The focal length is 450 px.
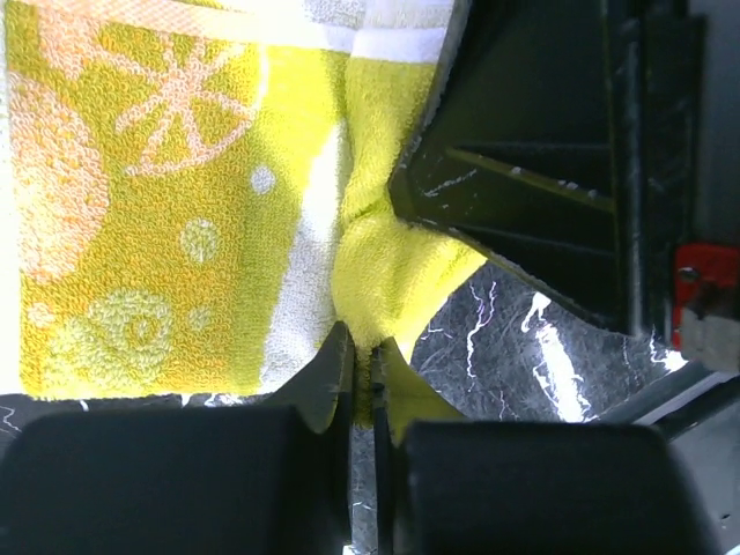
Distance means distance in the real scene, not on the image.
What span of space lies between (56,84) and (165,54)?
27mm

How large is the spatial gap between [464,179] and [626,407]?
0.617 feet

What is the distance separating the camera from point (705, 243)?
5.6cm

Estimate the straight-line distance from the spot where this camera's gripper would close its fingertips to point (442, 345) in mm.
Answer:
48

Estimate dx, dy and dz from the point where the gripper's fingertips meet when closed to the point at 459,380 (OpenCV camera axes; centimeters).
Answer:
(4.0, 2.3, 4.4)

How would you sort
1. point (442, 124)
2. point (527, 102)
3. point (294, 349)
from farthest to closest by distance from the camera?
point (294, 349), point (442, 124), point (527, 102)

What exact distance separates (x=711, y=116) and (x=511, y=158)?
4.1cm

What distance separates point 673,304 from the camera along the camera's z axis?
0.063m

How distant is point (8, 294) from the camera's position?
0.401 feet

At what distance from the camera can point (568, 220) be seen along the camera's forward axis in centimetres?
8.5

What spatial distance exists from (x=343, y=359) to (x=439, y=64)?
7.1 centimetres

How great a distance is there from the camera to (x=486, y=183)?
97mm

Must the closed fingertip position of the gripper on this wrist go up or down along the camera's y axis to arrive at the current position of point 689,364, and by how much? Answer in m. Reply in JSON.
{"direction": "down", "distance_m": 0.024}

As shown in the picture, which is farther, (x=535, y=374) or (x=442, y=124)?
(x=535, y=374)

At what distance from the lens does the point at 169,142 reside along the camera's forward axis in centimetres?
12.2

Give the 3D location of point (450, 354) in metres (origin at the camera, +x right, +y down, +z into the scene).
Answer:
(0.033, 0.030, 0.188)

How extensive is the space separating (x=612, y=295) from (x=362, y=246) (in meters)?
0.072

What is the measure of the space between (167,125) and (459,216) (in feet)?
0.268

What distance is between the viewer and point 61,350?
12.9 cm

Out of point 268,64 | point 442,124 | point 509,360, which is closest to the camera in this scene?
point 442,124

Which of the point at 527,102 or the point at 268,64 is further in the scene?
the point at 268,64

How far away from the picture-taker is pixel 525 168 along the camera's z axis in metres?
0.086

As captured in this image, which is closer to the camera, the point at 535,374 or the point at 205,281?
the point at 205,281

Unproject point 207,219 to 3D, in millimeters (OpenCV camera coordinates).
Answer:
(-47, -18, 130)

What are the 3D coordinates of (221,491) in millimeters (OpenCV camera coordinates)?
(-11, 15, 33)

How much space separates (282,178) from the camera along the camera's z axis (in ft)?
0.438

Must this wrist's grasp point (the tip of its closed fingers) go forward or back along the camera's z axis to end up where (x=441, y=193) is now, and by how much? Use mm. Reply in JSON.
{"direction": "back", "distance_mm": 37}
